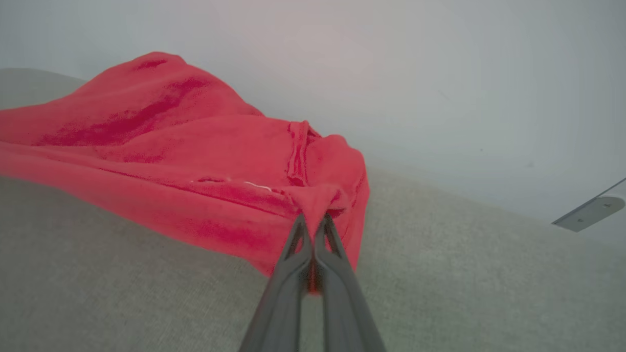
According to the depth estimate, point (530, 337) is 18.0 cm from the camera.
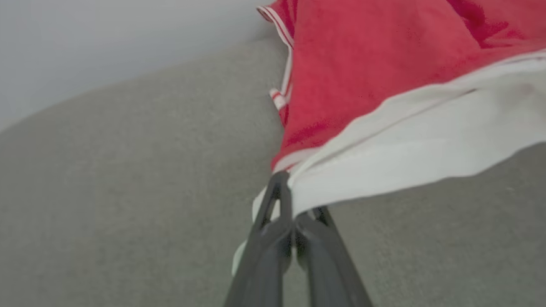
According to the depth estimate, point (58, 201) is 28.9 cm from the camera.
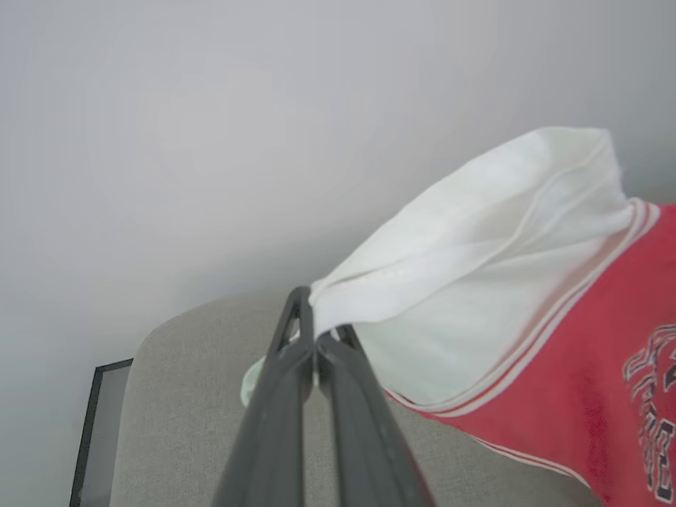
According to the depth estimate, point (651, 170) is 52.5 cm from the camera.
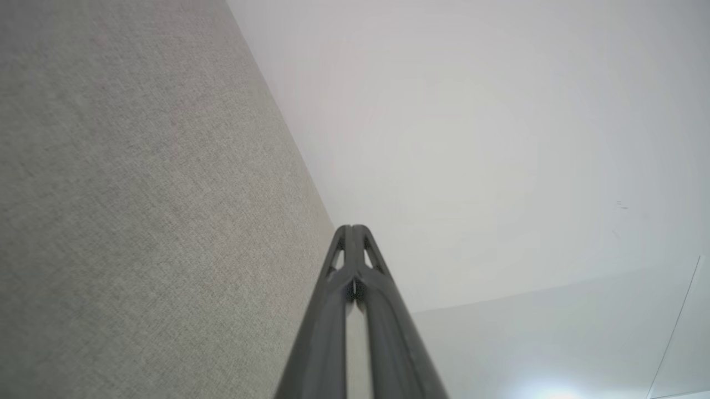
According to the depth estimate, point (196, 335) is 17.1 cm from the camera.
